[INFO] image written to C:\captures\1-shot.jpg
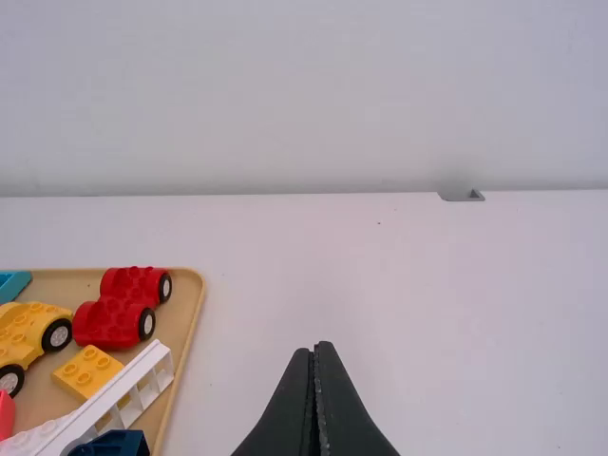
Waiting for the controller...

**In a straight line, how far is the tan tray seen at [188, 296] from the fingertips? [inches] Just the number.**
11.9

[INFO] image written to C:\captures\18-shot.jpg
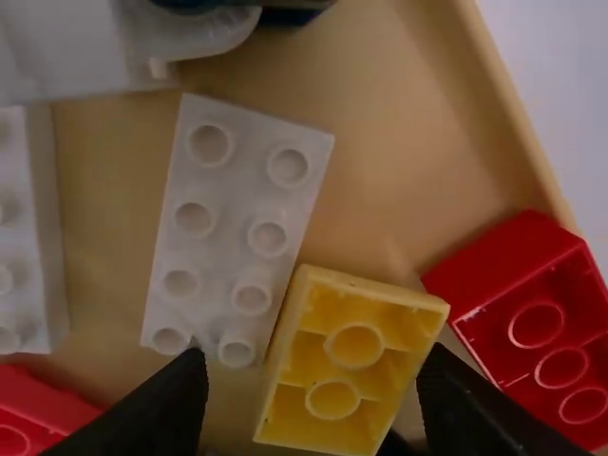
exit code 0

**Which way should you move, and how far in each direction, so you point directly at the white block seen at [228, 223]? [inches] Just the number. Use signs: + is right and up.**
[-0.7, 1.5]

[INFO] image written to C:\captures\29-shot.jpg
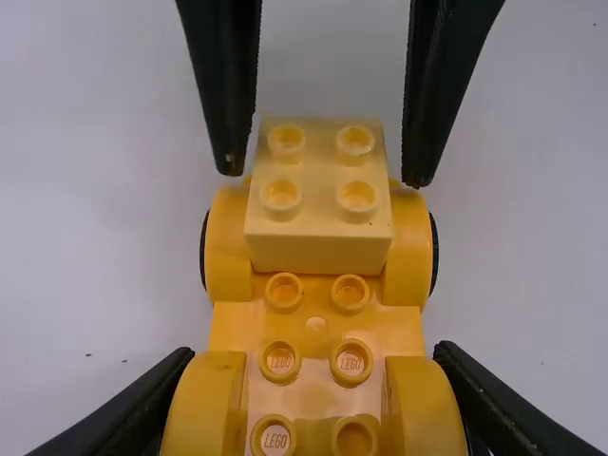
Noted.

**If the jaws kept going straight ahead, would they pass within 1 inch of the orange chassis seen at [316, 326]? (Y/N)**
Y.

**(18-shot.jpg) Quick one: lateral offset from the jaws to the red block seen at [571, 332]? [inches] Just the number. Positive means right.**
2.4

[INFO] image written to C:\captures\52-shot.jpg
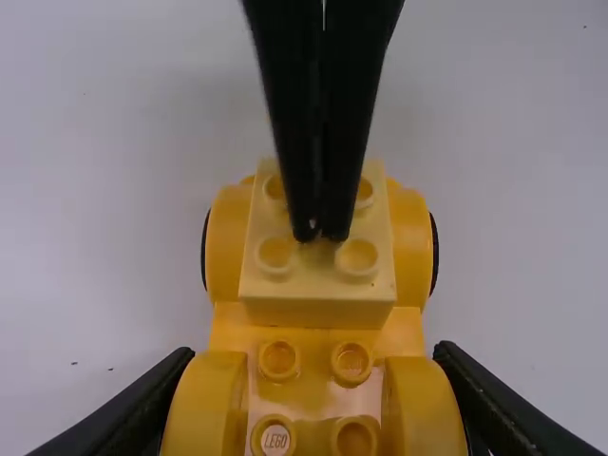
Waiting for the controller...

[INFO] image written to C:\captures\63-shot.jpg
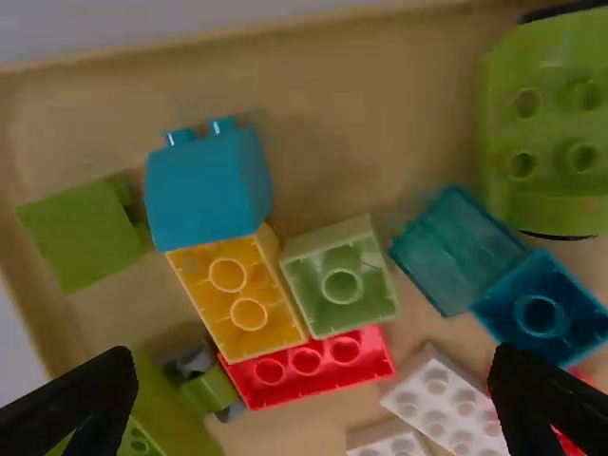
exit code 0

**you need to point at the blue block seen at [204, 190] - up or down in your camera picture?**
up

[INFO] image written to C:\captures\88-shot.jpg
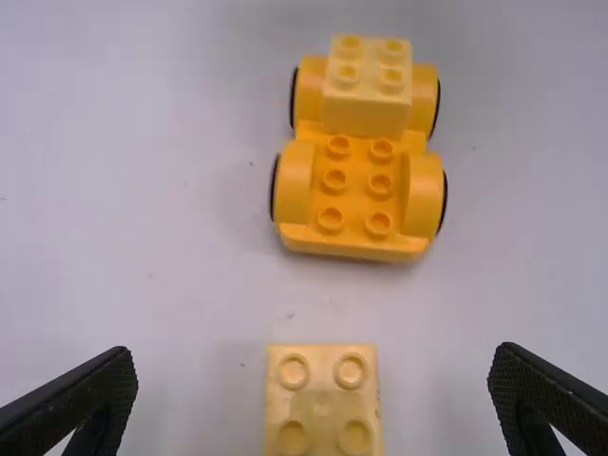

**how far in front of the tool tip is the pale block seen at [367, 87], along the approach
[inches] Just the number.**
2.8

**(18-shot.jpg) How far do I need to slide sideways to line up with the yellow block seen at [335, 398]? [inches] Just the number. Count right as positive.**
0.2

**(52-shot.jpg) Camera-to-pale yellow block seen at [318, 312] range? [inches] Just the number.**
3.1

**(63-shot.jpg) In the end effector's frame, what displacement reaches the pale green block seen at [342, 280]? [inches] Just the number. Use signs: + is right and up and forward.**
[0.4, 0.0, 1.5]

